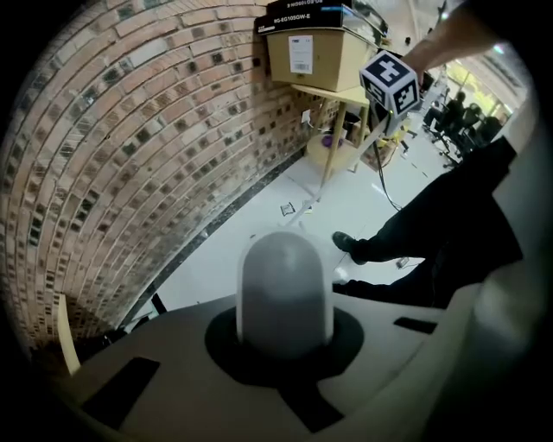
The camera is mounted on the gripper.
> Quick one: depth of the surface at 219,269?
32.0 in.
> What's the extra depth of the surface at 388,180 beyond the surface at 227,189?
The surface at 388,180 is farther by 7.7 in.
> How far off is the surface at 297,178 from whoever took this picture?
Roughly 41.9 in.
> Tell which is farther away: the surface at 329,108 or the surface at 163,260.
Farther: the surface at 329,108
